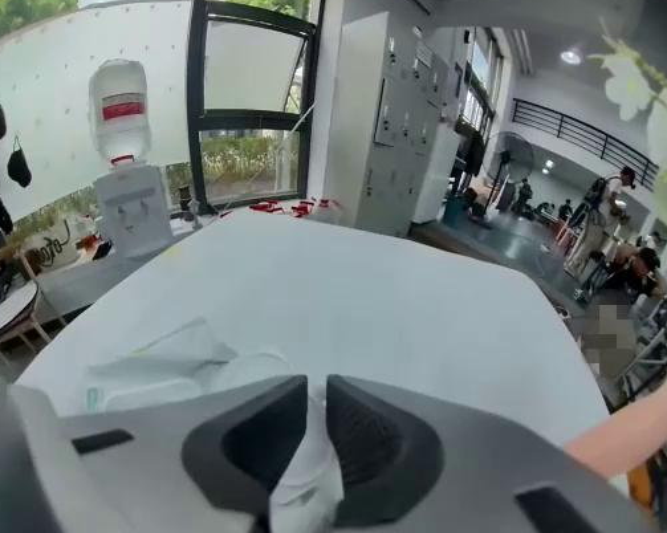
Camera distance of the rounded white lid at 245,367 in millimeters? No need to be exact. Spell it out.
One hundred forty-five millimetres

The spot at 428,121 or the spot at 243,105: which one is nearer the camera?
The spot at 243,105

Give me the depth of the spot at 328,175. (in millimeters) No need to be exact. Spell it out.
One thousand five hundred sixty-three millimetres

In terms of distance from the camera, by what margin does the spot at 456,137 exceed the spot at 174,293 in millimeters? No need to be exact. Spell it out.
One thousand five hundred nineteen millimetres

